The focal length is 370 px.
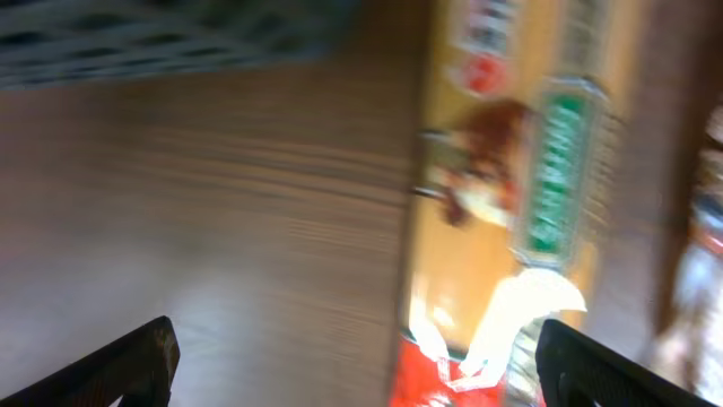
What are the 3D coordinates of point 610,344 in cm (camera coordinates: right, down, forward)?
(12.6, 7.1, 18.1)

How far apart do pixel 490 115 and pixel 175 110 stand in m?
0.21

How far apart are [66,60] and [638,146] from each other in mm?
265

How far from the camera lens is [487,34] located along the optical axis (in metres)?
0.16

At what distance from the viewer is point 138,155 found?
272 mm

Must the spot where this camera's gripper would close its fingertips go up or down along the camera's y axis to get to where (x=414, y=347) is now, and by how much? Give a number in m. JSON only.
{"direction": "down", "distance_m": 0.041}

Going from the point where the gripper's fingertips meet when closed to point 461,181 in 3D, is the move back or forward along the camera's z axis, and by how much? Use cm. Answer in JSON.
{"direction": "forward", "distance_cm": 7.4}

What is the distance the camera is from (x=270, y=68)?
0.750 ft

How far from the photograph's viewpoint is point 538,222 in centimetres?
15.8

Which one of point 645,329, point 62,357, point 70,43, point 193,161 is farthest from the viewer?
point 62,357

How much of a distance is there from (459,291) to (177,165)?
8.19 inches

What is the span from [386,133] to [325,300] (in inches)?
4.31

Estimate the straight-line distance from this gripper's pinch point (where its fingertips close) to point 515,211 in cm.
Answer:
10.0

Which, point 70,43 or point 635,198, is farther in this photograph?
point 635,198

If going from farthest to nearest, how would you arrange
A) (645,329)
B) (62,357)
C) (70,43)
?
(62,357) > (645,329) > (70,43)

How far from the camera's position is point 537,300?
0.533 ft

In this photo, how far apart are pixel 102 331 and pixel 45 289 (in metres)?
0.07

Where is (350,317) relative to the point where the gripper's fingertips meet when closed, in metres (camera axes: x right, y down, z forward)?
(-0.004, 0.036, 0.132)

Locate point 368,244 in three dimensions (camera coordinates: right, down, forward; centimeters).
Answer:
(0.6, 2.5, 21.8)

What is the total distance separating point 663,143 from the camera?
0.546ft

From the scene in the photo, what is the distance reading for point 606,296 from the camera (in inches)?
7.09

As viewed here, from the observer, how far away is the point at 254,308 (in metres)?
0.25

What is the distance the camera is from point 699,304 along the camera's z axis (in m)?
0.16

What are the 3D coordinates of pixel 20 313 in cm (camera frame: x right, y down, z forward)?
(-31.4, 10.3, 33.8)

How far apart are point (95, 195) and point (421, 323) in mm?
273

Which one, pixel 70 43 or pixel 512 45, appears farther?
pixel 512 45
